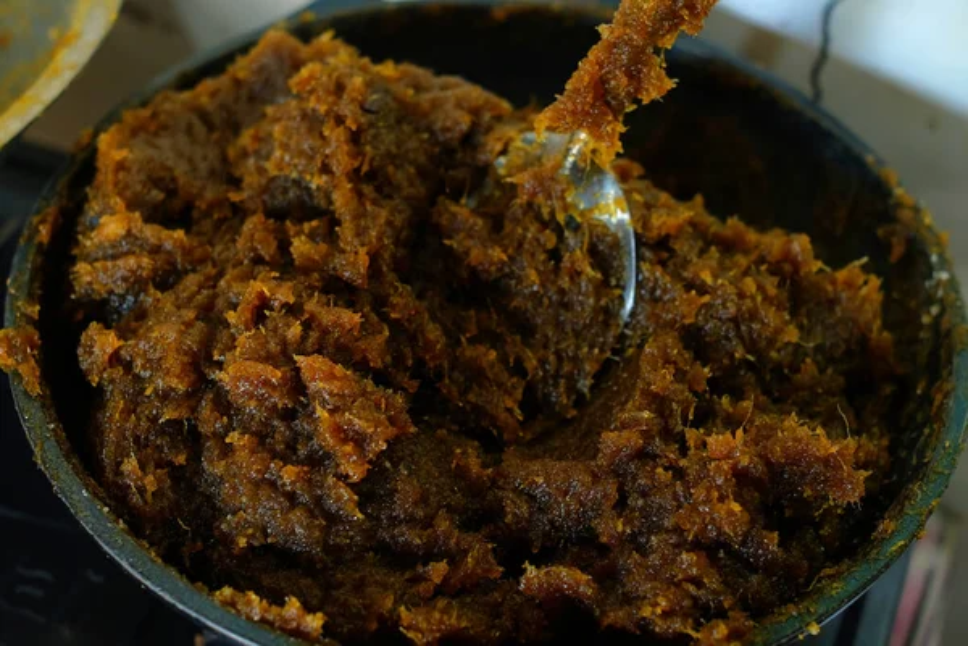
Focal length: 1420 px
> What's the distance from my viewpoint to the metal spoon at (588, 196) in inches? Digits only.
16.8
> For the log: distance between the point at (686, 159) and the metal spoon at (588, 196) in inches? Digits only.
3.3
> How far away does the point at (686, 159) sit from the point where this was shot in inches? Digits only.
19.6
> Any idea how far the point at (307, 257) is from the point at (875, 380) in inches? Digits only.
6.9
